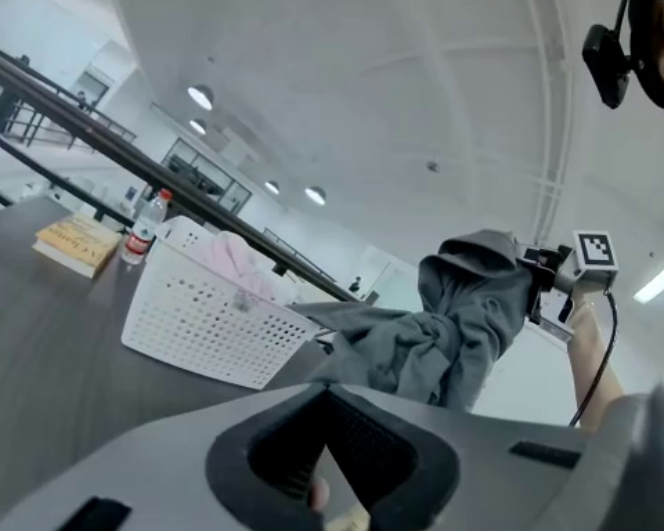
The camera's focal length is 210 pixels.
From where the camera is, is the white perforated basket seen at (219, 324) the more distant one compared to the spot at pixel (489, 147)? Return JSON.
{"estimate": false}
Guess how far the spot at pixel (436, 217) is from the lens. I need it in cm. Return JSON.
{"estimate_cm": 411.2}
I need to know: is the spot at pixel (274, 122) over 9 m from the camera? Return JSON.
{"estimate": false}
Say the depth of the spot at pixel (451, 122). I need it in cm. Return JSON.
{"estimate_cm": 239.2}
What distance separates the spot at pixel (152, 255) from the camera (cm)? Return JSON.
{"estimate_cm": 23.8}
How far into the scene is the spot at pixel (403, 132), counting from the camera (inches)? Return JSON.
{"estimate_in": 118.4}
